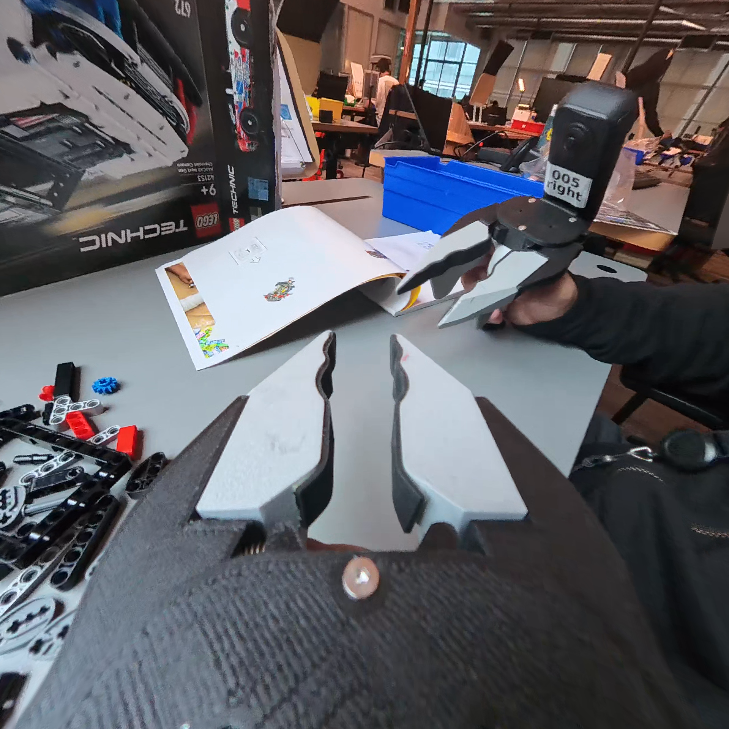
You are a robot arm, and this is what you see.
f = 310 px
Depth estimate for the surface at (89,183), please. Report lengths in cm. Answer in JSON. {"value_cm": 29.5}
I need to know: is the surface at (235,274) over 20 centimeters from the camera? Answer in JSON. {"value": true}
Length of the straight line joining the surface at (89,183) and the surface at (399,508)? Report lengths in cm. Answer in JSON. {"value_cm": 40.9}
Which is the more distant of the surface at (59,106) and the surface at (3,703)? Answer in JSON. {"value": "surface at (59,106)"}
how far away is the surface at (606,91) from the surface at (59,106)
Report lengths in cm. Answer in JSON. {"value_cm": 41.8}
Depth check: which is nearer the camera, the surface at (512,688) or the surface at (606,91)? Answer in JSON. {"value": "surface at (512,688)"}
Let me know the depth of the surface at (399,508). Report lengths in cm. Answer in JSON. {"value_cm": 7.8}
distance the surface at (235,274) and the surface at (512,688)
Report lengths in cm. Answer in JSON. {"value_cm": 34.8}
